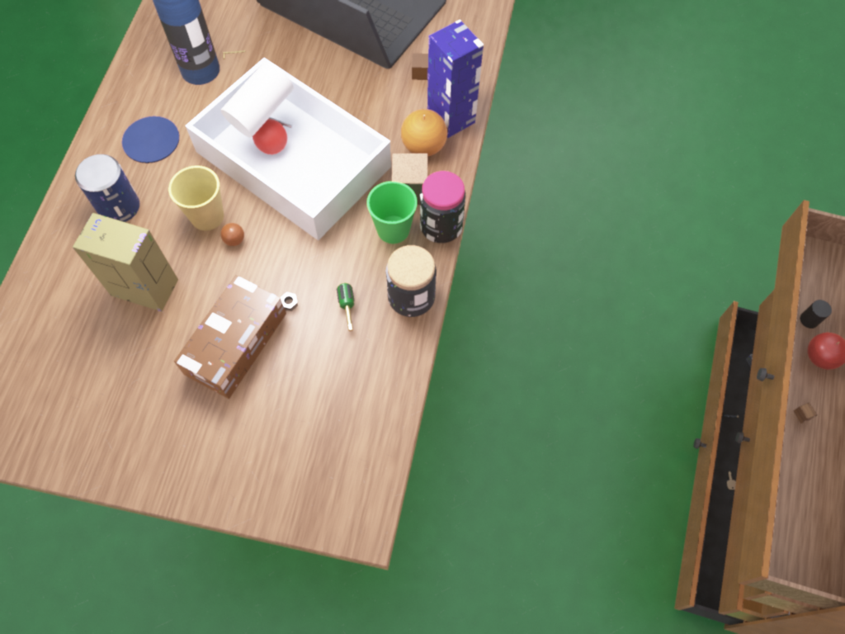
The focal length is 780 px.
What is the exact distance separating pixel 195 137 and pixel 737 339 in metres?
1.56

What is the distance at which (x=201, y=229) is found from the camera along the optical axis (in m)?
1.36

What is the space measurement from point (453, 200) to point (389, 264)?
6.01 inches

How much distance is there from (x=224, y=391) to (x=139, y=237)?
26.6 cm

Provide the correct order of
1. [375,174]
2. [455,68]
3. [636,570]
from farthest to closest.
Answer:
[636,570]
[375,174]
[455,68]

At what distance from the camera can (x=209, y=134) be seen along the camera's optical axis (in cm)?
142.5

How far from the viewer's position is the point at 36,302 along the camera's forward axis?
1.31m

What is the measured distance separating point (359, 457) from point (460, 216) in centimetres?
43.0

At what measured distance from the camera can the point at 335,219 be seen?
1.37 metres

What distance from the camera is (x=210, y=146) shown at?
1.37 metres

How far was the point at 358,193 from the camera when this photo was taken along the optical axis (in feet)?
4.54

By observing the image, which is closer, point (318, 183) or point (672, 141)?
point (318, 183)

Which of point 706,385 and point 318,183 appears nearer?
point 318,183

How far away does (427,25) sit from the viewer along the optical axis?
1569mm

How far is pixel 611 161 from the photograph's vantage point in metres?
2.44

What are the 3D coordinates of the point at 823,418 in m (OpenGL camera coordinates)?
(0.814, -0.206, -1.588)

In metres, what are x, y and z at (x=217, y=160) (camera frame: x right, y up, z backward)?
(-0.367, 0.280, -1.396)
